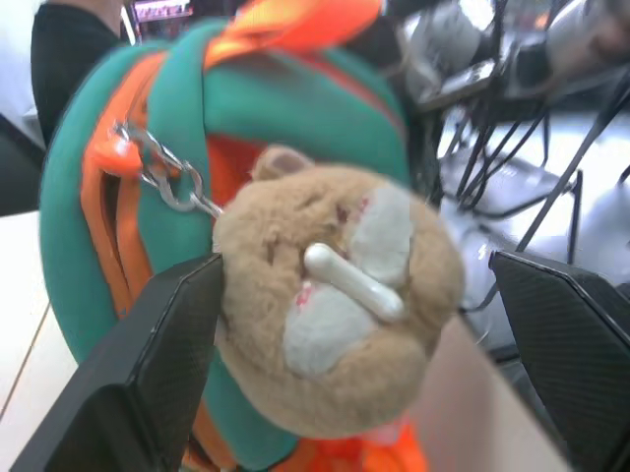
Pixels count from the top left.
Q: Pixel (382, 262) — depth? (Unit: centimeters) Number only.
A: 9.5
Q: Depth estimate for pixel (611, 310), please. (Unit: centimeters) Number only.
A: 6.5
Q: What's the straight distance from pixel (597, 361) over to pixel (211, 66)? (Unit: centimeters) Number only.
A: 12.2
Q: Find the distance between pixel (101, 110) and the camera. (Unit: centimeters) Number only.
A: 11.9
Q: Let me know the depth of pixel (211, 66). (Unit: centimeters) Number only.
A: 11.9
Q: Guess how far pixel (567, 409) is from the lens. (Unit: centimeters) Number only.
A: 7.2
